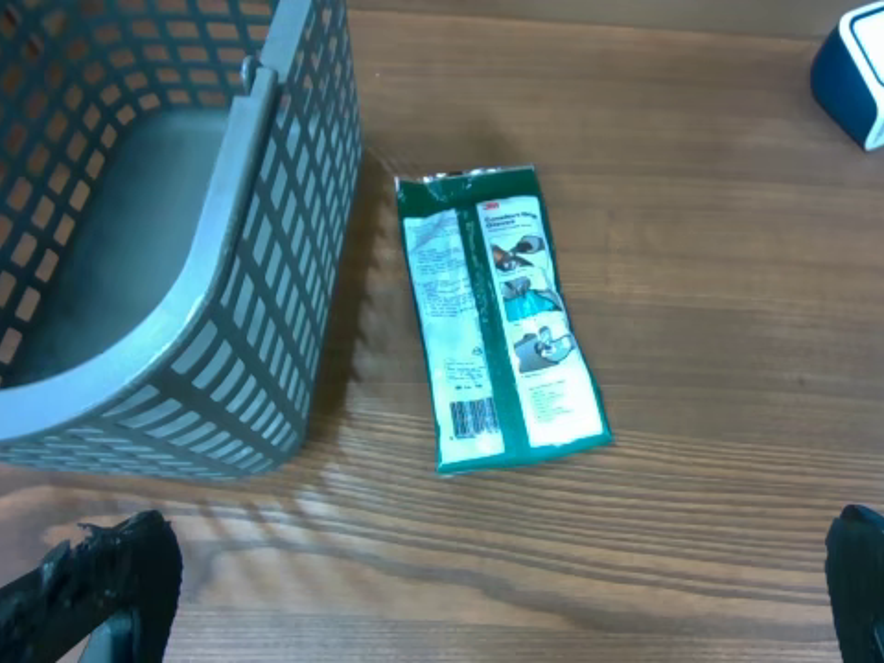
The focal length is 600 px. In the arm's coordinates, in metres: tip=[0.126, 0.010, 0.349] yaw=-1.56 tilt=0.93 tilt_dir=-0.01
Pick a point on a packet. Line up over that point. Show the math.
Packet: at (512, 389)
Spot straight below the gripper: (501, 616)
Gap right in the image ≈ 0.006 m
Gap up in the image ≈ 0.166 m
Image right, in the arm's axes = (cos(yaw), sin(yaw)) = (cos(-1.56), sin(-1.56)) = (0.011, -1.000)
Image up, in the arm's axes = (-sin(yaw), cos(yaw)) = (1.000, 0.011)
Move = gap right · image right + gap up · image up = 0.006 · (0.011, -1.000) + 0.166 · (1.000, 0.011) = (0.166, -0.004) m
Goal = tip + move = (0.126, 0.010) + (0.166, -0.004) = (0.292, 0.006) m
Length of the move = √(0.166² + (-0.004)²) = 0.166 m
Lined up before moving (within 0.02 m)? 0.166 ≥ 0.02, so no
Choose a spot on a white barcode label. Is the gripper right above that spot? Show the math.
White barcode label: at (472, 413)
Spot straight below the gripper: (501, 616)
Gap right in the image ≈ -0.025 m
Gap up in the image ≈ 0.145 m
Image right, in the arm's axes = (cos(yaw), sin(yaw)) = (cos(-1.56), sin(-1.56)) = (0.011, -1.000)
Image up, in the arm's axes = (-sin(yaw), cos(yaw)) = (1.000, 0.011)
Move = gap right · image right + gap up · image up = -0.025 · (0.011, -1.000) + 0.145 · (1.000, 0.011) = (0.145, 0.027) m
Goal = tip + move = (0.126, 0.010) + (0.145, 0.027) = (0.271, 0.037) m
Length of the move = √(0.145² + 0.027²) = 0.147 m
Lined up (within 0.02 m)? 0.147 ≥ 0.02, so no
